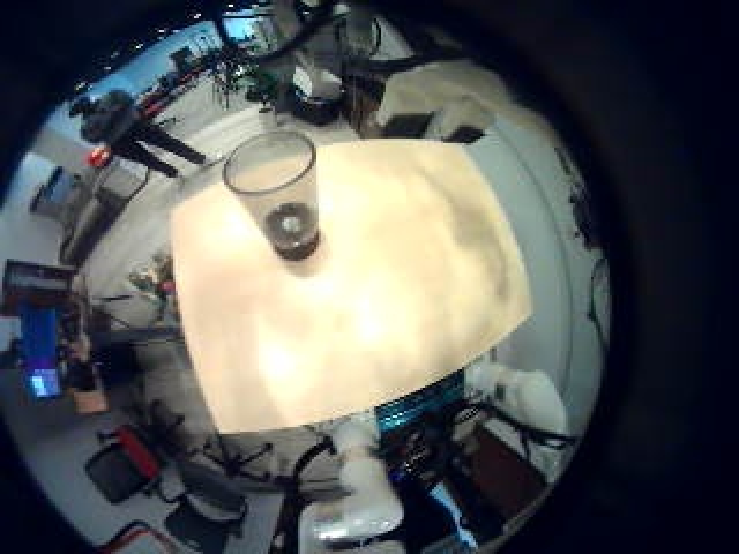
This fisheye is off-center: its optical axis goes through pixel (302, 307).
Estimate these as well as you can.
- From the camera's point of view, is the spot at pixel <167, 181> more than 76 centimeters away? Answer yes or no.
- Yes
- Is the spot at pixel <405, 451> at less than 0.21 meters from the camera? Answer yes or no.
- No
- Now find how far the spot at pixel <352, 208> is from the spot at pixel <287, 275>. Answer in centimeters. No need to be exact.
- Around 24 centimeters
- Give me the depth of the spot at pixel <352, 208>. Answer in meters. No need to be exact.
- Around 0.40 meters
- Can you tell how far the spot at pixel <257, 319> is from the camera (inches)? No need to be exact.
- Around 16 inches
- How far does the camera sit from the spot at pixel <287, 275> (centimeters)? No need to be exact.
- Around 41 centimeters
